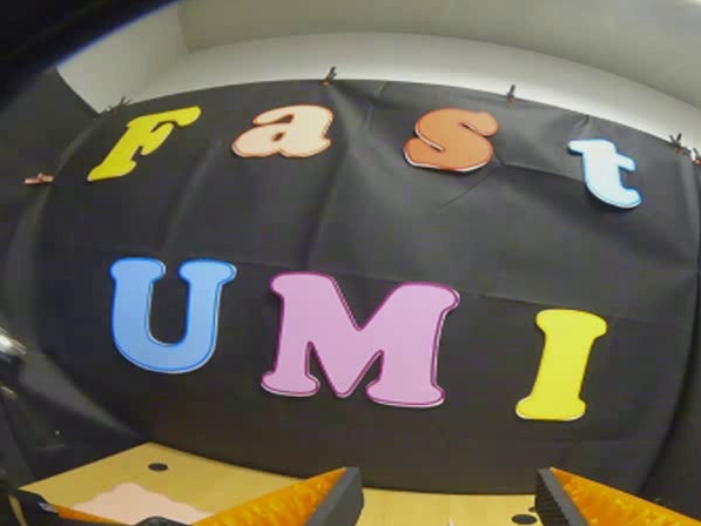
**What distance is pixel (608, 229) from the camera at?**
~61 centimeters

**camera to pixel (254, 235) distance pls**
~74 centimeters

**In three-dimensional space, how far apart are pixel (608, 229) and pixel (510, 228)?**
~23 centimeters

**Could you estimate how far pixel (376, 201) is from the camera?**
~70 centimeters

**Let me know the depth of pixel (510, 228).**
~65 centimeters

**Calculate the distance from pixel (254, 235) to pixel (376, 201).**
~26 centimeters

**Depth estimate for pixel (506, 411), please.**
~58 centimeters

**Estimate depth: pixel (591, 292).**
~59 centimeters

